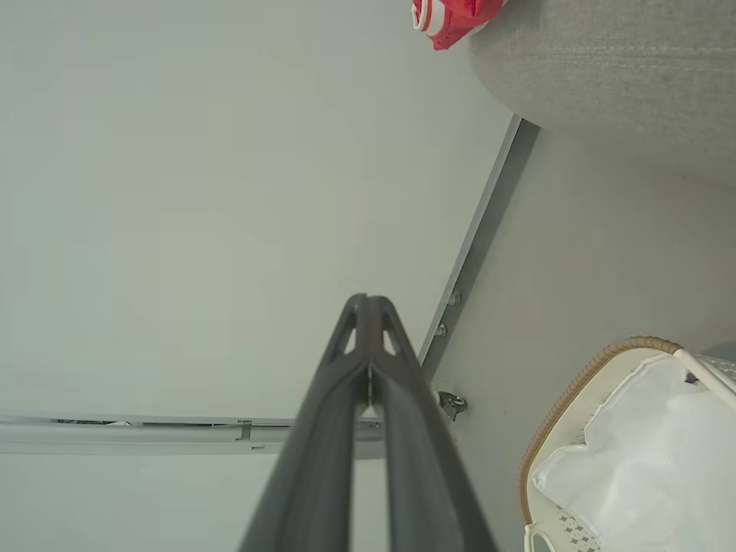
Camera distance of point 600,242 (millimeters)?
574
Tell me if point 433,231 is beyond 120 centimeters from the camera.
no
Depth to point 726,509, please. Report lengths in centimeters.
34.1
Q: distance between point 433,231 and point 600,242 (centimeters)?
30.3
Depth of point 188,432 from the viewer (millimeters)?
890
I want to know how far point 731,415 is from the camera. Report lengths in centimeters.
35.0
